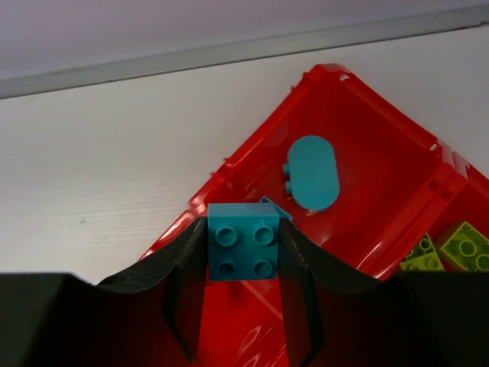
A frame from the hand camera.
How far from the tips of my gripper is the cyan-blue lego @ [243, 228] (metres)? From the end effector fingertips to the cyan-blue lego @ [243, 228] it is 0.018 m.
